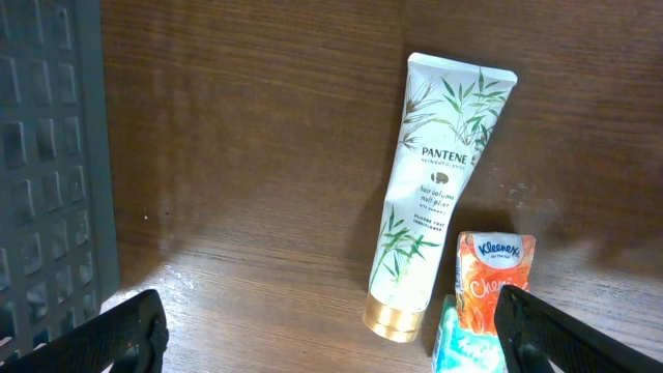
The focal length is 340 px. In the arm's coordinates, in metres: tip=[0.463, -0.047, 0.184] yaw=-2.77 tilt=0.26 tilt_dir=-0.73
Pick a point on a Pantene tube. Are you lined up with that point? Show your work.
Pantene tube: at (457, 91)
Spot straight below the gripper: (359, 178)
Offset right in the image ≈ 0.068 m
Offset up in the image ≈ 0.069 m
Image right, in the arm's axes = (cos(yaw), sin(yaw)) = (cos(-2.77), sin(-2.77)) = (-0.932, -0.363)
Image up, in the arm's axes = (-sin(yaw), cos(yaw)) = (0.363, -0.932)
Move = offset right × image right + offset up × image up = 0.068 × (-0.932, -0.363) + 0.069 × (0.363, -0.932) = (-0.038, -0.089) m
Goal = tip + move = (0.463, -0.047) + (-0.038, -0.089) = (0.425, -0.136) m
Length of the move = √((-0.038)² + (-0.089)²) = 0.097 m
Lined up (within 0.02 m)? 0.097 ≥ 0.02, so no
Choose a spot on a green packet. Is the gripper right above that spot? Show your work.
Green packet: at (468, 352)
Spot straight below the gripper: (359, 178)
Offset right in the image ≈ 0.096 m
Offset up in the image ≈ -0.136 m
Image right, in the arm's axes = (cos(yaw), sin(yaw)) = (cos(-2.77), sin(-2.77)) = (-0.932, -0.363)
Image up, in the arm's axes = (-sin(yaw), cos(yaw)) = (0.363, -0.932)
Move = offset right × image right + offset up × image up = 0.096 × (-0.932, -0.363) + (-0.136) × (0.363, -0.932) = (-0.139, 0.092) m
Goal = tip + move = (0.463, -0.047) + (-0.139, 0.092) = (0.324, 0.045) m
Length of the move = √((-0.139)² + 0.092²) = 0.167 m
Lined up (within 0.02 m)? 0.167 ≥ 0.02, so no
